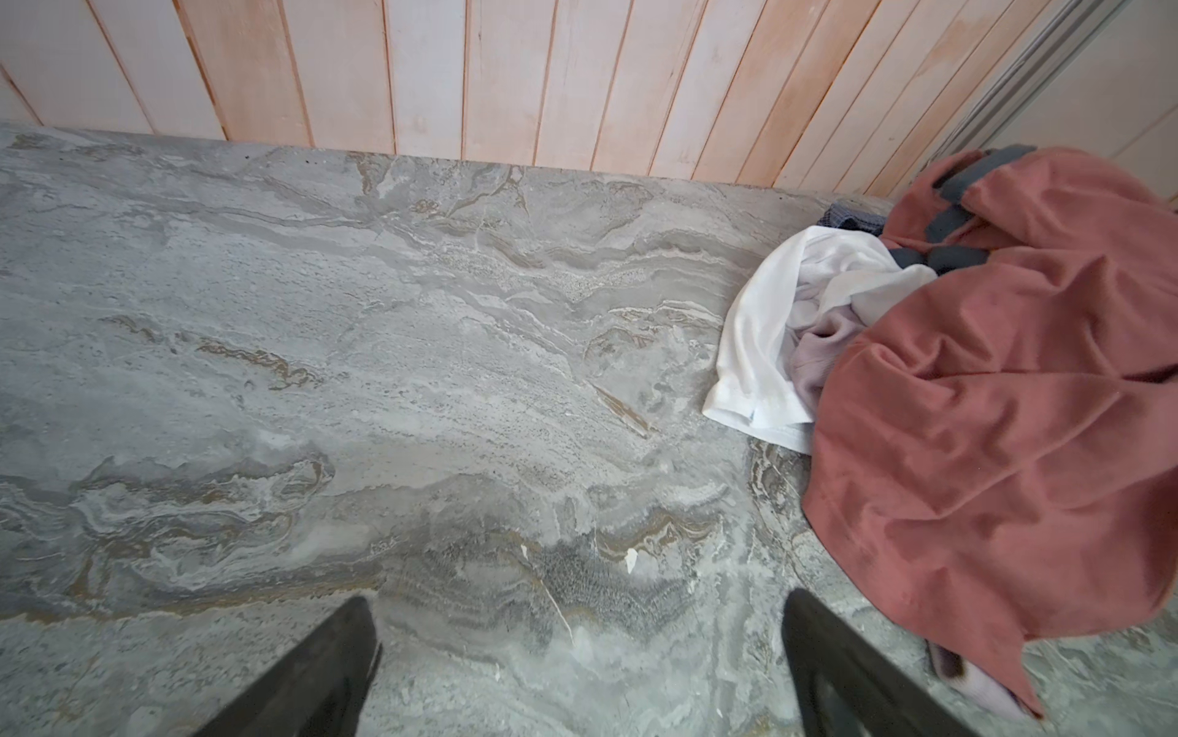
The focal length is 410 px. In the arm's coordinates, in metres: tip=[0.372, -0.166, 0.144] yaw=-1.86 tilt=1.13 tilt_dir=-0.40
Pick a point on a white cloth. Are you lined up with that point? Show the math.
White cloth: at (832, 267)
Spot straight below the gripper: (511, 669)
Offset right in the image ≈ 0.234 m
Offset up in the image ≈ 0.255 m
Image right, in the arm's axes = (cos(yaw), sin(yaw)) = (cos(-1.86), sin(-1.86)) = (-0.285, -0.958)
Image up, in the arm's axes = (-sin(yaw), cos(yaw)) = (0.958, -0.285)
Move = offset right × image right + offset up × image up = 0.234 × (-0.285, -0.958) + 0.255 × (0.958, -0.285) = (0.178, -0.297) m
New position = tip + move = (0.372, -0.166) + (0.178, -0.297) = (0.550, -0.463) m
Length of the move = √(0.178² + (-0.297)²) = 0.346 m
Lined up (within 0.02 m)? 0.346 ≥ 0.02, so no
